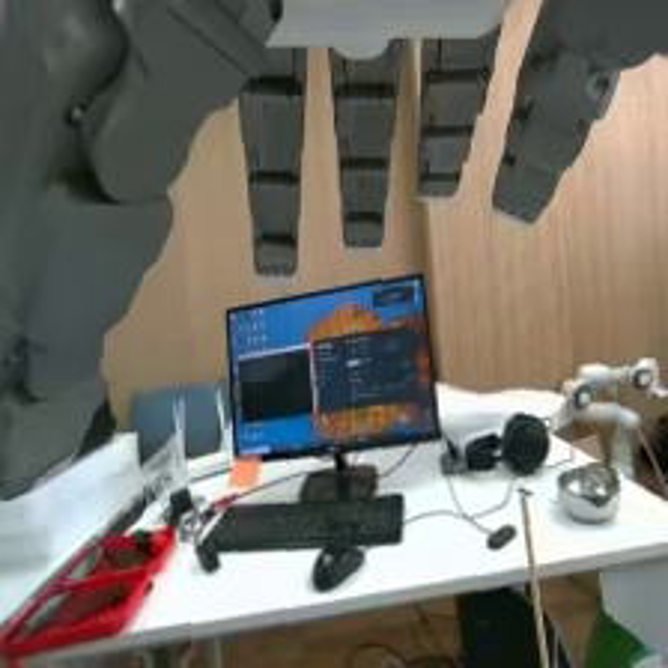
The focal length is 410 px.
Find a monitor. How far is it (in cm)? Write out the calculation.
Location: (341, 371)
Opposite edges: (231, 380), (430, 358)
Span in pixels = √((430 - 231)² + (380 - 358)²) = 200 px
Real span ≈ 53.5 cm
Depth = focal length · real span / span in pixels = 410 · 53.5 / 200 = 109.7 cm
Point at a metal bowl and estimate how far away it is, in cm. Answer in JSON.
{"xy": [588, 493], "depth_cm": 76.8}
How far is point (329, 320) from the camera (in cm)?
108.9
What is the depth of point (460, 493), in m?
0.952
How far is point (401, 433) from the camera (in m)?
1.037
